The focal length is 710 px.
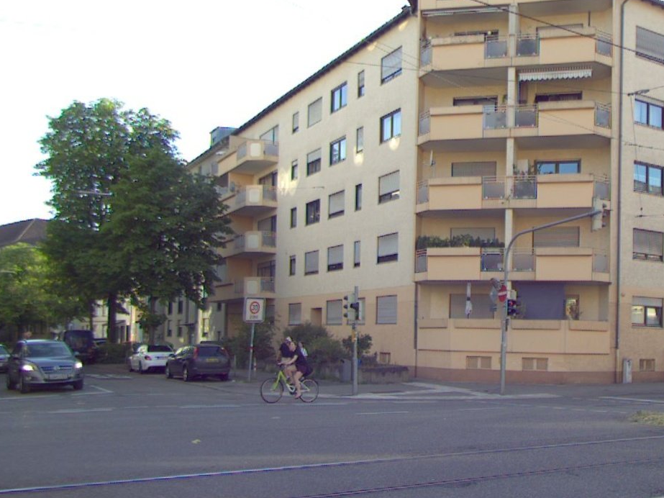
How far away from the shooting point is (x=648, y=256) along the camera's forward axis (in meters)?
29.1

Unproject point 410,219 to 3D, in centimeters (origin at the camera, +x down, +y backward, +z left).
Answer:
(-122, -2989, -333)

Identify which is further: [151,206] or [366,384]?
[151,206]

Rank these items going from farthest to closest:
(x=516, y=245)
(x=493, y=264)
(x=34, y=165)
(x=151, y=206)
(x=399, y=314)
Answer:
(x=34, y=165) → (x=151, y=206) → (x=399, y=314) → (x=516, y=245) → (x=493, y=264)

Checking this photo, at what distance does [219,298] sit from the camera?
55.3 m

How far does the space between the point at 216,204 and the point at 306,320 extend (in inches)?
468

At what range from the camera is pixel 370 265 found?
3436cm

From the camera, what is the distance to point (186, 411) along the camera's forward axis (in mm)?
14987

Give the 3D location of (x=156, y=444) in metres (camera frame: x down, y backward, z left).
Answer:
(2.48, -9.53, 2.28)

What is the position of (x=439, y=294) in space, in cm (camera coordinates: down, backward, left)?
(190, -3058, -469)

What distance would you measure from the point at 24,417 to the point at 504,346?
18280 mm

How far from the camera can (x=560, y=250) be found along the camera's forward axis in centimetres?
2689

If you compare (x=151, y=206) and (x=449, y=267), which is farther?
(x=151, y=206)

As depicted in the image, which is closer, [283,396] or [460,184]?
[283,396]

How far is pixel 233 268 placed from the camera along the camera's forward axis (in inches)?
1950

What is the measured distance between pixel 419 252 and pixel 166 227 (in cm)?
1903

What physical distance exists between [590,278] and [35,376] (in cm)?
2067

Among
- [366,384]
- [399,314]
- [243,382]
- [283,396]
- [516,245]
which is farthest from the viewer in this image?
[399,314]

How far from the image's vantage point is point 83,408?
51.7 ft

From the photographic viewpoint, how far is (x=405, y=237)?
3159 cm

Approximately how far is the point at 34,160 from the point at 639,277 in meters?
44.2

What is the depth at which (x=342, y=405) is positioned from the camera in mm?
16255

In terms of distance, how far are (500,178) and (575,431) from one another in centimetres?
1879
